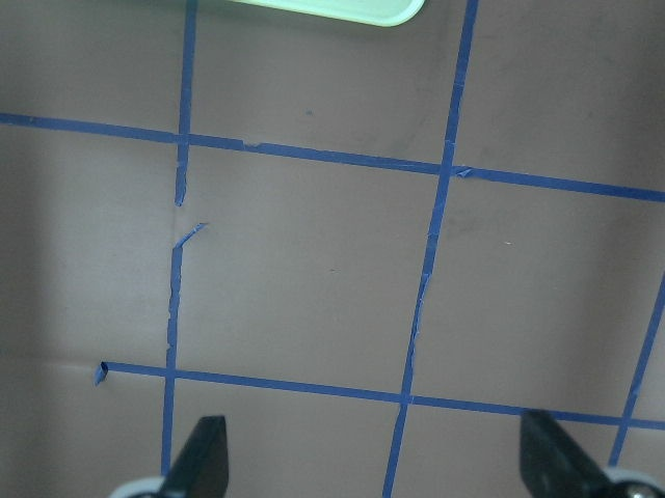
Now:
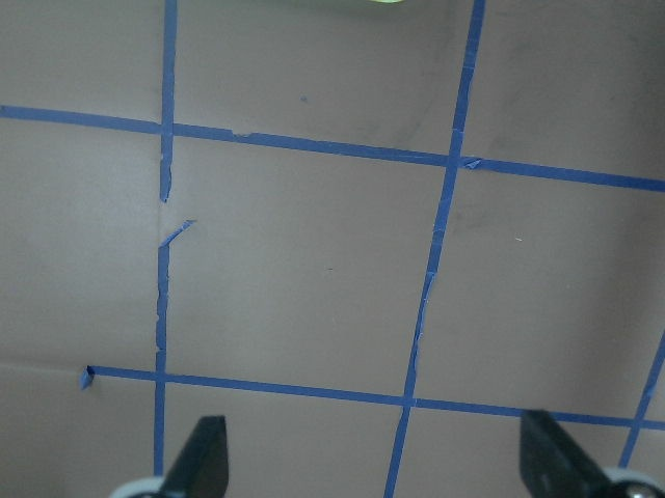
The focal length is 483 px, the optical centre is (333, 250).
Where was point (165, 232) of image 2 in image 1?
[179, 235]
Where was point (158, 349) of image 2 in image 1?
[169, 346]
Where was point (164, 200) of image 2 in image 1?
[179, 205]
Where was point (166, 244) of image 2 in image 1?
[180, 245]
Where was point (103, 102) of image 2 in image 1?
[126, 114]
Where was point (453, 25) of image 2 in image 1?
[444, 47]
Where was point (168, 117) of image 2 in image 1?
[185, 128]
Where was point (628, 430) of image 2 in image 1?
[616, 428]
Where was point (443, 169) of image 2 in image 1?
[436, 177]
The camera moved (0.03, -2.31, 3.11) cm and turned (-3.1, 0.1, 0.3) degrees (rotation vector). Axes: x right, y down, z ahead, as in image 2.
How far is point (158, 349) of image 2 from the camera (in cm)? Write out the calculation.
In image 1: (169, 346)
Lens distortion: small
With the camera's turn undone = (169, 346) rotated by (3.1, -0.1, -0.3) degrees = (170, 320)
Disparity in y = 320 − 349 = -29 px
Pixels from centre = 320 − 250 = 70 px
Depth = (focal length × move down − pixels from centre × move ahead) / disparity = (483 × (-2.31) − 70 × 3.11) / (-29) = (-1115.73 − 217.7) / (-29) = -1333.43 / (-29) = 46.0 cm
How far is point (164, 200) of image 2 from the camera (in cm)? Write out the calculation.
In image 1: (179, 205)
Lens distortion: small
With the camera's turn undone = (179, 205) rotated by (3.1, -0.1, -0.3) degrees = (177, 179)
Disparity in y = 179 − 200 = -21 px
Pixels from centre = 179 − 250 = -71 px
Depth = (focal length × move down − pixels from centre × move ahead) / disparity = (483 × (-2.31) − (-71) × 3.11) / (-21) = (-1115.73 − (-220.81)) / (-21) = -894.92 / (-21) = 42.6 cm
